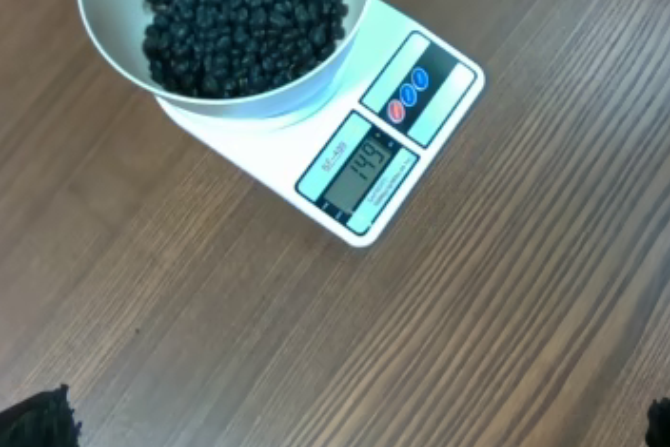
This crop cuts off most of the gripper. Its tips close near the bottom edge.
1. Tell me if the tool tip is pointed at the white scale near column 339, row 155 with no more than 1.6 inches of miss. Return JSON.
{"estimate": false}
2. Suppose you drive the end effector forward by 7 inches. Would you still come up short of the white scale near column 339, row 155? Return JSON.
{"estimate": true}
